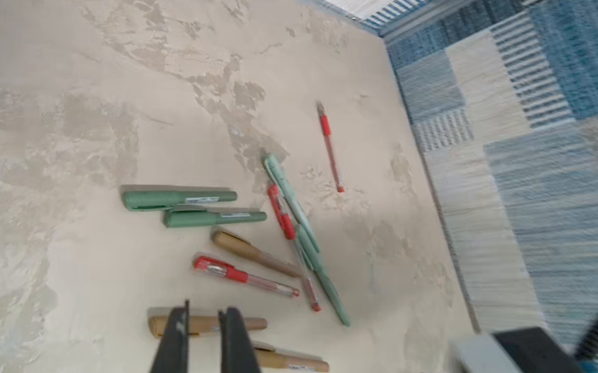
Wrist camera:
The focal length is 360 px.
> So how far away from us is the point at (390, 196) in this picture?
718 mm
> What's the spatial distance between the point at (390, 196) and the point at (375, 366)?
271 mm
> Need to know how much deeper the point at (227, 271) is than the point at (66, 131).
103 mm
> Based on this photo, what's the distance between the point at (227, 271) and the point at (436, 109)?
694 mm
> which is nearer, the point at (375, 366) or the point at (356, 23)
the point at (375, 366)
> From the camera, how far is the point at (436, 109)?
900 mm
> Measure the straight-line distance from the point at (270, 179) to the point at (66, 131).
257 mm
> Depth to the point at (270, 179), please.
469 mm
